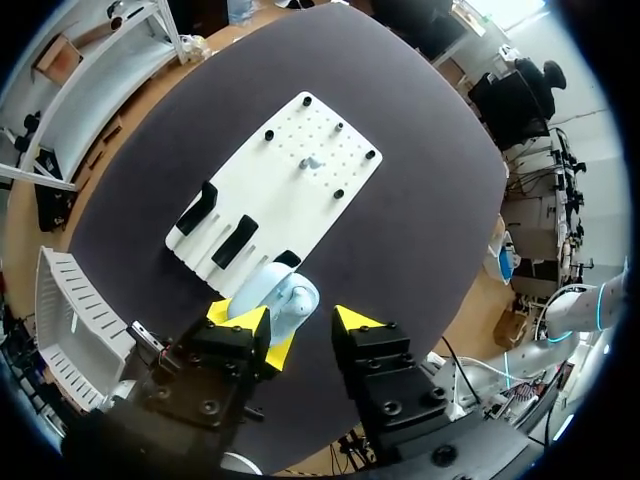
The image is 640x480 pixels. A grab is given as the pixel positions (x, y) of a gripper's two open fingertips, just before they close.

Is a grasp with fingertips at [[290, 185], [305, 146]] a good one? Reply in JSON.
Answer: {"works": false, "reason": "slips"}

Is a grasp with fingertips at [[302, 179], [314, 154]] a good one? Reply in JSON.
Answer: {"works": true}

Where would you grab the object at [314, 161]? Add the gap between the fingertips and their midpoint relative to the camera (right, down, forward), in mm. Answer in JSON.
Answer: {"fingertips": [[299, 180], [320, 155]], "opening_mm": 46, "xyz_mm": [3, -85, 263]}

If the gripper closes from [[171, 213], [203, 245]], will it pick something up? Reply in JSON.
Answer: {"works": true}

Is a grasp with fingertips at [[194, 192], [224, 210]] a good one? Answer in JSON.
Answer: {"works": true}

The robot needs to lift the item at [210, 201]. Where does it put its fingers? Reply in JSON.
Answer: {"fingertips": [[189, 200], [213, 221]]}

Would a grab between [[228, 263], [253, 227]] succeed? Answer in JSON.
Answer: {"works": false, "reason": "too_narrow"}

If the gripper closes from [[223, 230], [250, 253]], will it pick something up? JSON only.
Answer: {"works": true}

